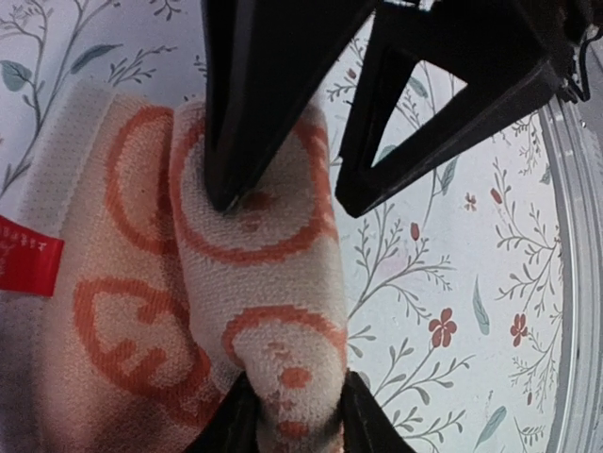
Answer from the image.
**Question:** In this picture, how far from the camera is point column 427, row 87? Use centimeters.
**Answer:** 17.0 centimeters

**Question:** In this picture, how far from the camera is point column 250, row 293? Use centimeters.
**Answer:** 7.7 centimeters

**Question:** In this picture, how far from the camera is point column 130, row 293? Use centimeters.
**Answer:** 9.1 centimeters

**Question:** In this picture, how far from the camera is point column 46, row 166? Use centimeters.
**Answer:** 9.8 centimeters

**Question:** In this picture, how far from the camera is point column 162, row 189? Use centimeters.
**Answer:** 10.3 centimeters

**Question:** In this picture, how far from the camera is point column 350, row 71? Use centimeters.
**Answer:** 15.5 centimeters

